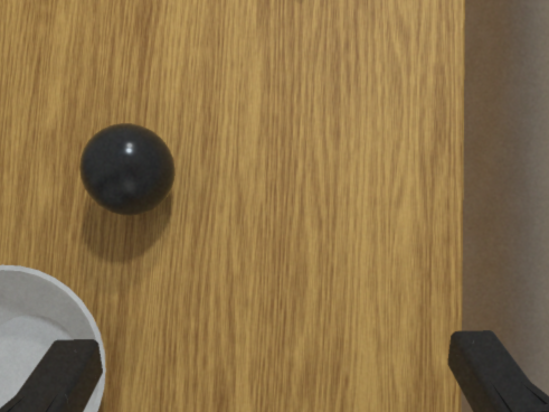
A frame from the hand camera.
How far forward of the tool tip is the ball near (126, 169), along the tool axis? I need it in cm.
20.1
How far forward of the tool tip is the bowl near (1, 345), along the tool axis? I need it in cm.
20.4
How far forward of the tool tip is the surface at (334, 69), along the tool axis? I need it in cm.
28.0
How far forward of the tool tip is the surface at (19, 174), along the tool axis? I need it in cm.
26.2
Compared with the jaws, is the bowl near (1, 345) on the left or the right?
left
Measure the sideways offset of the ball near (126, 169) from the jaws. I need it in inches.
3.3 left
